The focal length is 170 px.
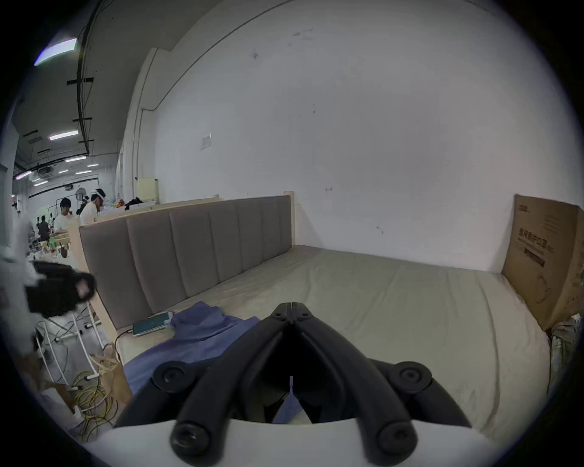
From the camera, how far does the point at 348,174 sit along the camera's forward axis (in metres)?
0.958

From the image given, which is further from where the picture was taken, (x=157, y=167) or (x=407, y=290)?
(x=157, y=167)

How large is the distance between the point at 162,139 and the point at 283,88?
260.9 centimetres

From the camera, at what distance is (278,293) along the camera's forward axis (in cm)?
63.2

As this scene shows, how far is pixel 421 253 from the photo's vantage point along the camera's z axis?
81.9 cm

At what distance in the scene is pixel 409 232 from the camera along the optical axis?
0.840 metres

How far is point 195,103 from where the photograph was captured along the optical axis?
1.556 metres

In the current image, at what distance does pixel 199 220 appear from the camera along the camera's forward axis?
599mm

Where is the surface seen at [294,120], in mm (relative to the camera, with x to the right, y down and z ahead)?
(17, -790, 1036)

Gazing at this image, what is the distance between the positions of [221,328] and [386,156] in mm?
1087

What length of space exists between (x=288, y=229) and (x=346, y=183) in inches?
18.57

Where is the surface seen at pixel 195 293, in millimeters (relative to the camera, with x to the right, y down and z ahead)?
(-389, 240, 602)

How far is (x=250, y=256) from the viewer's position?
860 mm

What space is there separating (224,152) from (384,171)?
136.8 centimetres

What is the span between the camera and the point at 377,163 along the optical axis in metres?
0.852

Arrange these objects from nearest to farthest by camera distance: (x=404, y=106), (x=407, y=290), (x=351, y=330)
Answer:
1. (x=351, y=330)
2. (x=407, y=290)
3. (x=404, y=106)

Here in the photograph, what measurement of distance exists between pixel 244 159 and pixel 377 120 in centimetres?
105.3

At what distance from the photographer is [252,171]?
1.316 meters

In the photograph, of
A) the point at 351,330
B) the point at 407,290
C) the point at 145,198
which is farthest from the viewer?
the point at 145,198

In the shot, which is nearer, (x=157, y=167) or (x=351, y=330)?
(x=351, y=330)

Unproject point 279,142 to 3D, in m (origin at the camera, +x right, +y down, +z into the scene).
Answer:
(-0.090, -0.661, 1.137)

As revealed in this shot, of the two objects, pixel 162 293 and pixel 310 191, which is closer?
pixel 162 293

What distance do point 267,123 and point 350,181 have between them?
775mm
